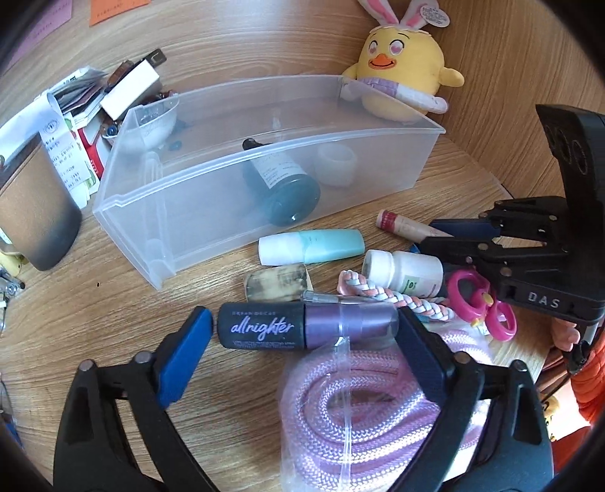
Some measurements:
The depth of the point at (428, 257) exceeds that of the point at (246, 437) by 1.8 inches.
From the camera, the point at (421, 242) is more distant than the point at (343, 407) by 2.7 inches.
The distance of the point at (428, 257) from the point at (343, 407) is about 4.0 inches.
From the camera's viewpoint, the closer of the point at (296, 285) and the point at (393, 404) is the point at (393, 404).
